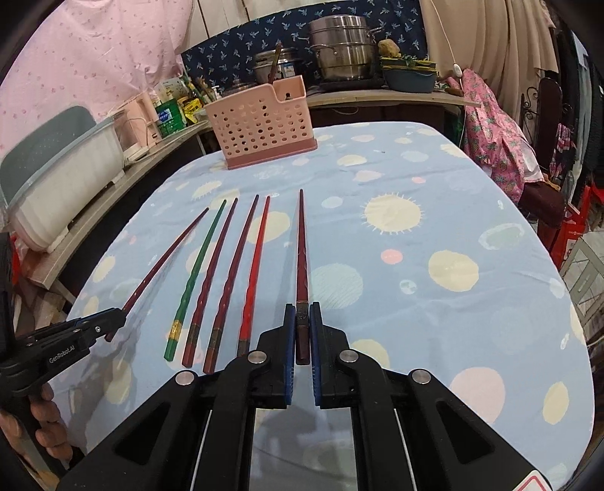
- Tell me the distance from the camera to the point at (325, 348). Answer in millimetres.
- 80 mm
- What's the as-the-crow-flies distance from the point at (368, 203) to the point at (375, 233)? Answer in millimetres.
- 51 mm
- Find the distance between the point at (375, 233) and the camera. Answer in millimetres.
- 218 mm
- Estimate how far from the lens the point at (262, 305) is. Answer in millimetres.
- 189 mm
- Depth of the point at (229, 216) from the viewer? Answer in millimetres.
- 294 mm
- Depth comparison between the point at (120, 251) and the point at (340, 376): which is farther?
- The point at (120, 251)
- The point at (368, 203): less than 100 mm from camera?
- No
- Roughly how far is the point at (325, 348) from the point at (340, 376) in the actual scene? Answer in millimetres.
- 14 mm
